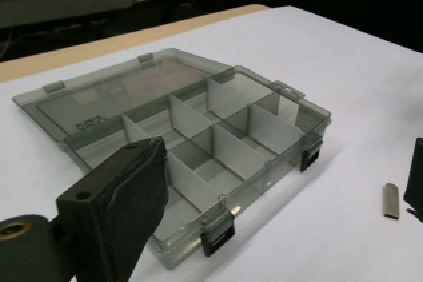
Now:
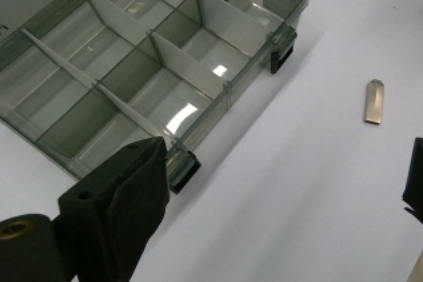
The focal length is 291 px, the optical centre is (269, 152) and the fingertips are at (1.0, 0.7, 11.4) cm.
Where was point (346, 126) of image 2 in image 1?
[367, 217]
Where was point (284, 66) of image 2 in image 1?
[311, 167]
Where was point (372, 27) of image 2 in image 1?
[383, 148]
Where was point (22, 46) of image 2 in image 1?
[114, 128]
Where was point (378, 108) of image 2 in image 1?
[395, 205]
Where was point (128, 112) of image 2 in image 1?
[180, 184]
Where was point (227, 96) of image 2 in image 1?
[266, 176]
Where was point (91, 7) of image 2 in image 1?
[169, 114]
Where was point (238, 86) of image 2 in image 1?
[275, 170]
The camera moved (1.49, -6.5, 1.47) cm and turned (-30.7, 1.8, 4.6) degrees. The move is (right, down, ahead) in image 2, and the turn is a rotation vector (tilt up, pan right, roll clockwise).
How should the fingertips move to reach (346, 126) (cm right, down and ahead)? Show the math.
Same point in image 1: (367, 217)
Lens distortion: small
With the camera's turn undone = (367, 217) rotated by (30.7, -1.8, -4.6) degrees = (358, 49)
Parallax in y = 49 - 126 = -77 px
Pixels from centre = 49 - 152 = -103 px
Depth = (focal length · move down - pixels from centre · move ahead) / parallax = (291 · (-6.5) - (-103) · 1.47) / (-77) = (-1891.5 - (-151.41)) / (-77) = -1740.09 / (-77) = 22.6 cm
Right of the camera = (x - centre x) · depth / focal length = (346 - 269) · 22.6 / 291 = 6.0 cm
Down from the camera = (y - centre y) · depth / focal length = (126 - 152) · 22.6 / 291 = -2.0 cm
From the fingertips = (right, down, depth) - fingertips = (6.0, -2.0, 22.6) - (1.0, 0.7, 11.4) = (5.0, -2.7, 11.2) cm
Between the fingers? no
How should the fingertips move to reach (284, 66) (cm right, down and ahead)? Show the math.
Same point in image 1: (311, 167)
Lens distortion: small
With the camera's turn undone = (311, 167) rotated by (30.7, -1.8, -4.6) degrees = (301, -4)
Parallax in y = -4 - 66 = -70 px
Pixels from centre = -4 - 152 = -156 px
Depth = (focal length · move down - pixels from centre · move ahead) / parallax = (291 · (-6.5) - (-156) · 1.47) / (-70) = (-1891.5 - (-229.32)) / (-70) = -1662.18 / (-70) = 23.7 cm
Right of the camera = (x - centre x) · depth / focal length = (284 - 269) · 23.7 / 291 = 1.2 cm
Down from the camera = (y - centre y) · depth / focal length = (66 - 152) · 23.7 / 291 = -7.0 cm
From the fingertips = (right, down, depth) - fingertips = (1.2, -7.0, 23.7) - (1.0, 0.7, 11.4) = (0.2, -7.7, 12.3) cm
Between the fingers? no
